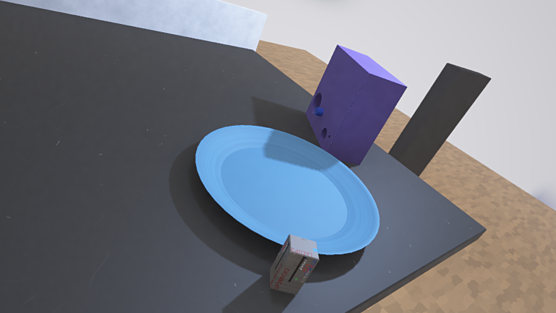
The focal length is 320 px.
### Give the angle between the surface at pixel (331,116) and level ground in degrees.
90°

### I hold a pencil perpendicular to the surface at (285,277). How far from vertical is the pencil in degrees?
90°

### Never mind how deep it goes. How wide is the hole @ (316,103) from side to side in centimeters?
4.5cm

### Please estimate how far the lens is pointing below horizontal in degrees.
28°

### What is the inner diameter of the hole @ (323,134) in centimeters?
2.5cm

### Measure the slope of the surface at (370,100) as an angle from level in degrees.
90°

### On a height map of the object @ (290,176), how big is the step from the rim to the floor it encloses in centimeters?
1.8cm

